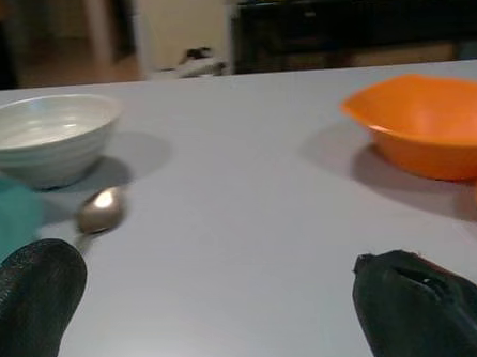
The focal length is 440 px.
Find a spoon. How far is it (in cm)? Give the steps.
Location: (101, 212)
Opposite edges: (78, 230), (123, 196)
Size in the image = √((123 - 78)² + (230 - 196)²) = 56 px
Real size ≈ 4.8 cm
Depth = focal length × real size / size in the image = 440 × 4.8 / 56 = 37.7 cm
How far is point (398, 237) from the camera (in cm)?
32.5
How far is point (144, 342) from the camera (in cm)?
25.8
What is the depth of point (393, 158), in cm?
40.3
